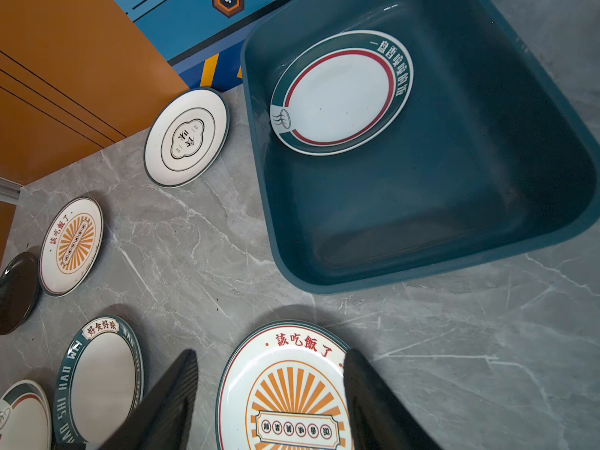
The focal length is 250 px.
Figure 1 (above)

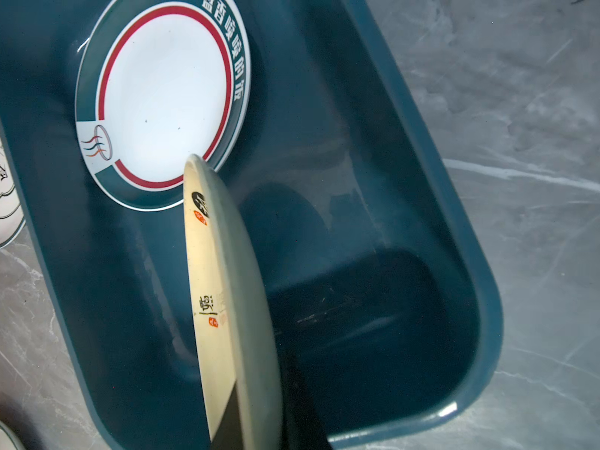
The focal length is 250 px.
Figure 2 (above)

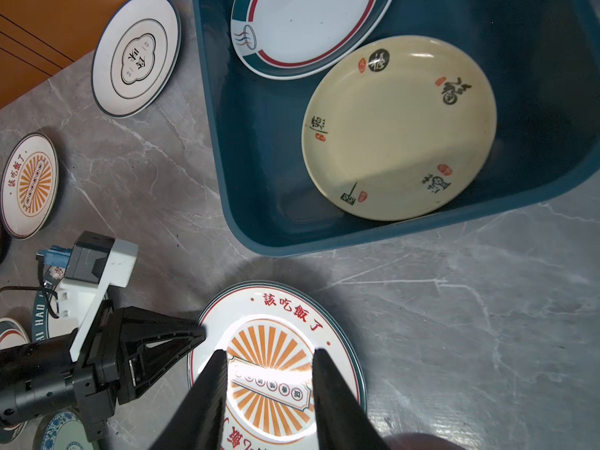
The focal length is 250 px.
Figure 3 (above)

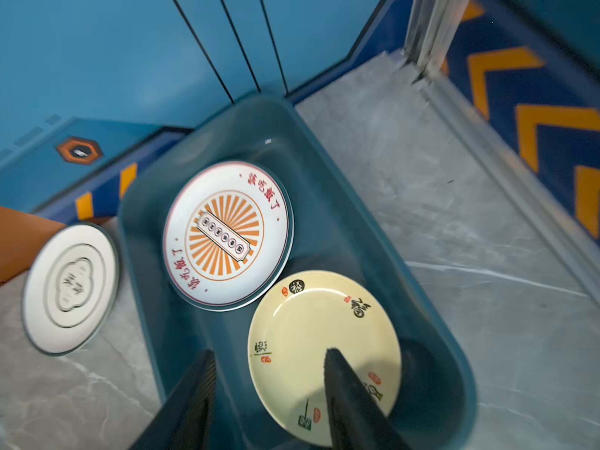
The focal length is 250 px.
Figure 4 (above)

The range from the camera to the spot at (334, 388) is 8.5 cm.
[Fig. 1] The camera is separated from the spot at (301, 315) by 29.6 cm.
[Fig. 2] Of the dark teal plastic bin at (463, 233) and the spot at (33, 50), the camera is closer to the dark teal plastic bin at (463, 233).
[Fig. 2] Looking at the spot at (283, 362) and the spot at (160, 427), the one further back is the spot at (160, 427).
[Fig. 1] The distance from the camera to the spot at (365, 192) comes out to 30.3 cm.
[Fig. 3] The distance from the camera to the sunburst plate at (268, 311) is 25.3 cm.
